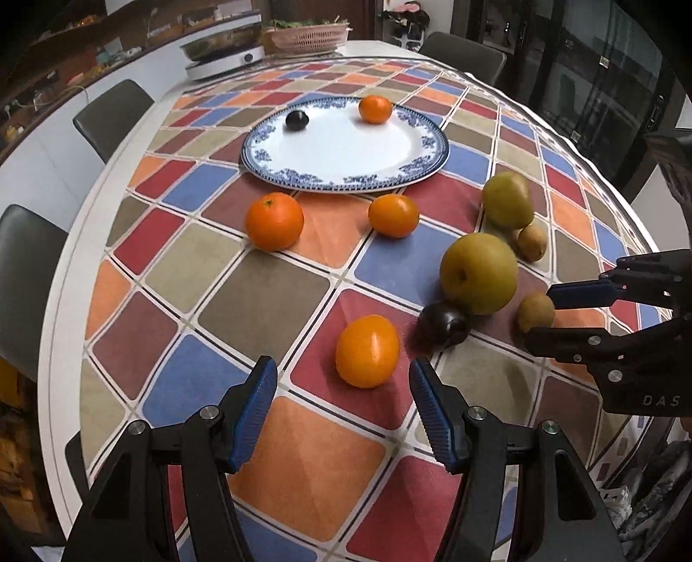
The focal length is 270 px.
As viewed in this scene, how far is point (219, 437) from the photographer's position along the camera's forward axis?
2.67 inches

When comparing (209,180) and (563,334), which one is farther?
(209,180)

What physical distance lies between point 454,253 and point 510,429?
0.096 meters

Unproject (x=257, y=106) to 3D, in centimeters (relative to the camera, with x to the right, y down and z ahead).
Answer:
(-13.4, -29.4, 32.5)

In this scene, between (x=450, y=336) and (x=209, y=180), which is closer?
(x=450, y=336)

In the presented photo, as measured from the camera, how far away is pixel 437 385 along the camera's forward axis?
0.091m

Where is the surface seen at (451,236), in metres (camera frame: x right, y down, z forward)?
(0.082, -0.043, 0.186)

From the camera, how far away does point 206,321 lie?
0.156 metres

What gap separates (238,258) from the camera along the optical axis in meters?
0.179

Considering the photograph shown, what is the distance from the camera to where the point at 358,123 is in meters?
0.268

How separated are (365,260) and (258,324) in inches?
3.16

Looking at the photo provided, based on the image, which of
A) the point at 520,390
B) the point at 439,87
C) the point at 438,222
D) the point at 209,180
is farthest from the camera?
the point at 439,87

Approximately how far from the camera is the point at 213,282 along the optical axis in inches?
6.71

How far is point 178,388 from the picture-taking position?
134 millimetres

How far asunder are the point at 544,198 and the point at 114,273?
1.451 ft

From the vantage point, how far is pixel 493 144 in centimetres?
26.5

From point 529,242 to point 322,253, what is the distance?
15.5 centimetres
